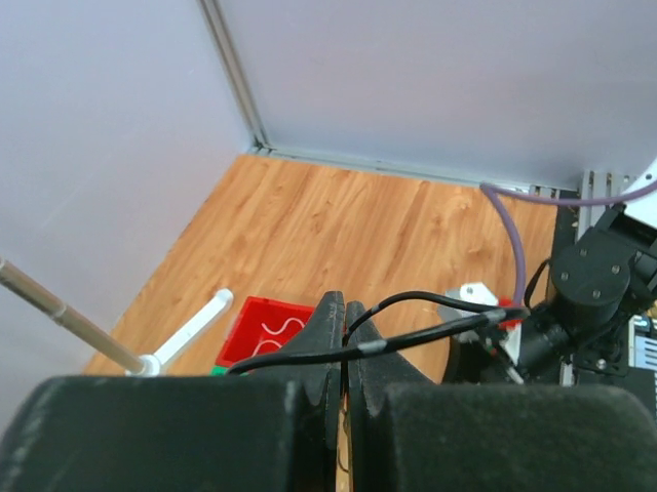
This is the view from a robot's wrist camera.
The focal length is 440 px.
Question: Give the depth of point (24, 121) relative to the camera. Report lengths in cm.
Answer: Approximately 61.2 centimeters

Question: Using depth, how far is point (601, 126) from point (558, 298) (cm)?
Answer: Approximately 54.8 centimeters

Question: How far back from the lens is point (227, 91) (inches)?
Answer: Approximately 38.7 inches

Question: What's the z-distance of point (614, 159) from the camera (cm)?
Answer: Approximately 79.8 centimeters

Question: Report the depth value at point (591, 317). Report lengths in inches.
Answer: Approximately 14.2 inches

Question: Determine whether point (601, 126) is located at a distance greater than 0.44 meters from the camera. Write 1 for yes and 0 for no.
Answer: 1

